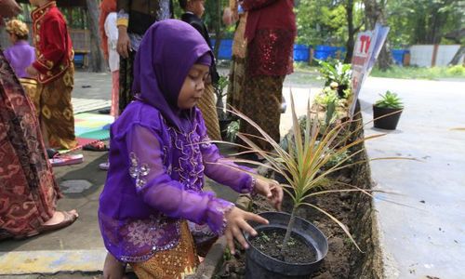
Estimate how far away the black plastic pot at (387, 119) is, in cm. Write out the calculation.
Opposite edges: (372, 111), (402, 111)
Real span ≈ 31.9 cm
Span in the image = 402 - 372 = 30 px
Focal length ≈ 360 px
Distance from the camera = focal length * real span / span in the image = 360 * 31.9 / 30 = 382.8 cm
